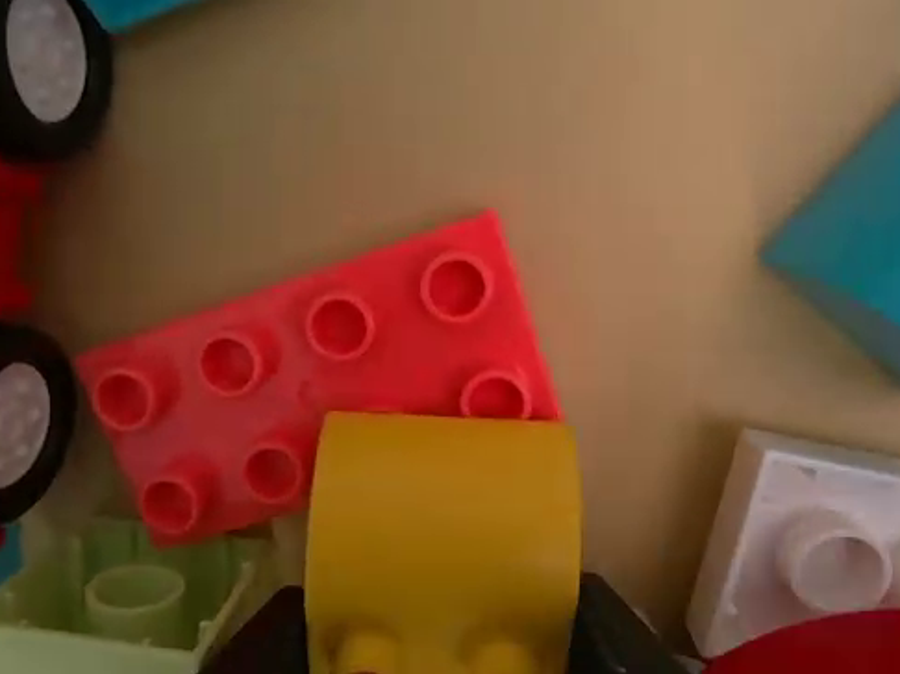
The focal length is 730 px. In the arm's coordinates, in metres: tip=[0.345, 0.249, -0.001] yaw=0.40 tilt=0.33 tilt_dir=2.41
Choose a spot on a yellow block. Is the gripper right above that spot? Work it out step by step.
Yellow block: at (445, 508)
Spot straight below the gripper: (439, 621)
Gap right in the picture ≈ 0.002 m
Gap up in the picture ≈ 0.019 m
Picture right, in the arm's axes = (cos(yaw), sin(yaw)) = (cos(0.40), sin(0.40)) = (0.921, 0.389)
Picture up, in the arm's axes = (-sin(yaw), cos(yaw)) = (-0.389, 0.921)
Move = gap right × picture right + gap up × picture up = 0.002 × (0.921, 0.389) + 0.019 × (-0.389, 0.921) = (-0.006, 0.018) m
Target = tip + move = (0.345, 0.249) + (-0.006, 0.018) = (0.339, 0.267) m
Length of the move = √((-0.006)² + 0.018²) = 0.019 m
Lined up (within 0.02 m)? 0.019 < 0.02, so yes
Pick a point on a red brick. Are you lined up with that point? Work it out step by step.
Red brick: at (300, 373)
Spot straight below the gripper: (439, 621)
Gap right in the picture ≈ -0.019 m
Gap up in the picture ≈ 0.031 m
Picture right, in the arm's axes = (cos(yaw), sin(yaw)) = (cos(0.40), sin(0.40)) = (0.921, 0.389)
Picture up, in the arm's axes = (-sin(yaw), cos(yaw)) = (-0.389, 0.921)
Move = gap right × picture right + gap up × picture up = -0.019 × (0.921, 0.389) + 0.031 × (-0.389, 0.921) = (-0.030, 0.021) m
Target = tip + move = (0.345, 0.249) + (-0.030, 0.021) = (0.315, 0.270) m
Length of the move = √((-0.030)² + 0.021²) = 0.037 m
Lined up (within 0.02 m)? 0.037 ≥ 0.02, so no
